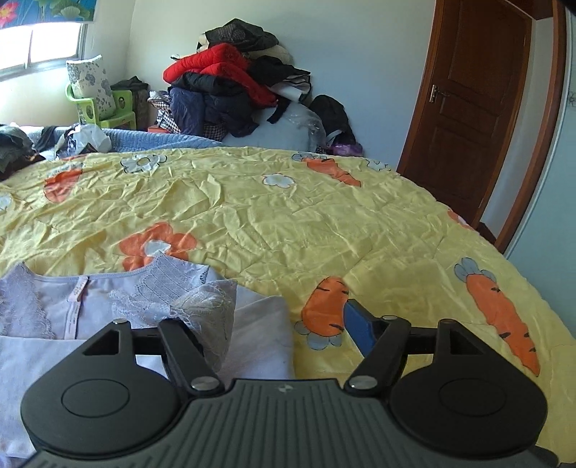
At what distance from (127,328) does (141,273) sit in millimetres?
186

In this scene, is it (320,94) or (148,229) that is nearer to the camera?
(148,229)

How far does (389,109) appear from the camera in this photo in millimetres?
1688

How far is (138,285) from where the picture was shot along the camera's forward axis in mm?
233

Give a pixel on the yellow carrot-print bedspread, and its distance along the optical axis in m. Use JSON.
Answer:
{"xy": [288, 215], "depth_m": 0.393}

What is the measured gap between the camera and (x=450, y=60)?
133.5cm

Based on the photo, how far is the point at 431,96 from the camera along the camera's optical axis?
1525mm

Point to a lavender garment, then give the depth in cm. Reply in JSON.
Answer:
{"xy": [90, 306], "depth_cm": 19.8}

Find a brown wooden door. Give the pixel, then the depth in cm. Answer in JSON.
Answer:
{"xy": [475, 107], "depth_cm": 145.7}

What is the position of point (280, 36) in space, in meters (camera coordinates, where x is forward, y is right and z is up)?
(1.573, -0.029, 1.493)

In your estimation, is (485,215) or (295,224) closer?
(295,224)

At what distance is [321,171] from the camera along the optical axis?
1.883 feet

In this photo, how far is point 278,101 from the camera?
1480mm

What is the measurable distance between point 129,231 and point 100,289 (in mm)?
105

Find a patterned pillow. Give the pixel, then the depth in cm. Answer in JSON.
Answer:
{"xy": [104, 104], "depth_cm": 149.3}

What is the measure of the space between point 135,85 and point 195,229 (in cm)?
235.9

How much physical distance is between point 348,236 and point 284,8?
6.591 ft

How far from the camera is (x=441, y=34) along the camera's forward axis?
48.99 inches

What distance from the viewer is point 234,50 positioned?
1.177 metres

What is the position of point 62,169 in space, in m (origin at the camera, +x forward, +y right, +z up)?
(0.426, -0.487, 0.153)

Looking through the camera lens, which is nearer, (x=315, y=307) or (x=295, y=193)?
(x=315, y=307)
